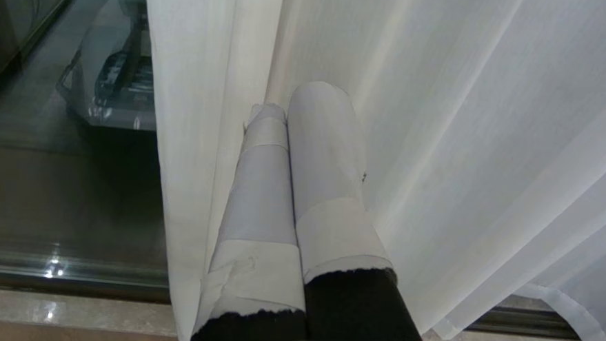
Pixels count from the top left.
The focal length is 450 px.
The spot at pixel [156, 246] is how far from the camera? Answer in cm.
105.4 cm.
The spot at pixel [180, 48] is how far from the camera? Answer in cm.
47.3 cm.
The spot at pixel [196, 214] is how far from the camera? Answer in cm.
67.7 cm.
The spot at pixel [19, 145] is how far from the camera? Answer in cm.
79.1 cm.
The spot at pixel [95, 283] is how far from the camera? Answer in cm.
114.1 cm.
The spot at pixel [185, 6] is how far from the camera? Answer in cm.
44.0 cm.
